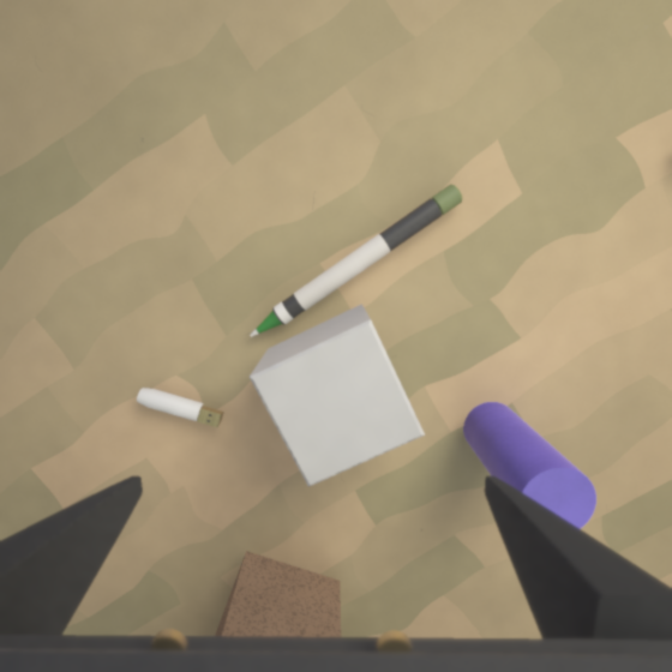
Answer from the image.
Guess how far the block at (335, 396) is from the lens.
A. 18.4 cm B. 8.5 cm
A
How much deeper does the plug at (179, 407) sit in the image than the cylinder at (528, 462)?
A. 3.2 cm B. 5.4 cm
B
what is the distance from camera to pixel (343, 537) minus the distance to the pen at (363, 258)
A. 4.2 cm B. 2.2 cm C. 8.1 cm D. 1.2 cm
A
